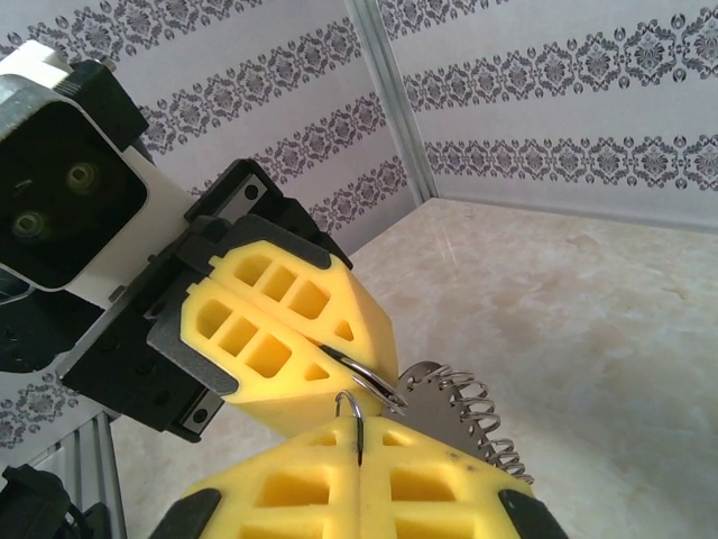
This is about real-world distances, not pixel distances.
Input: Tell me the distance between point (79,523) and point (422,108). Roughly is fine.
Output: 804 millimetres
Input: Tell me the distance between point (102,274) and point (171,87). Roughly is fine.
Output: 624 millimetres
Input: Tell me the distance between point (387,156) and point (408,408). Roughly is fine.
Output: 829 millimetres
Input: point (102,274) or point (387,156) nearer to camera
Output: point (102,274)
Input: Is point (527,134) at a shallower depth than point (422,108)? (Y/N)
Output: Y
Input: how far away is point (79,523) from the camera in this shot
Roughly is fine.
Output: 443 millimetres
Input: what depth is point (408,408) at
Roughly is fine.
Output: 119 millimetres
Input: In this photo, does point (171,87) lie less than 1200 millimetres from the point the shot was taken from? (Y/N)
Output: Y
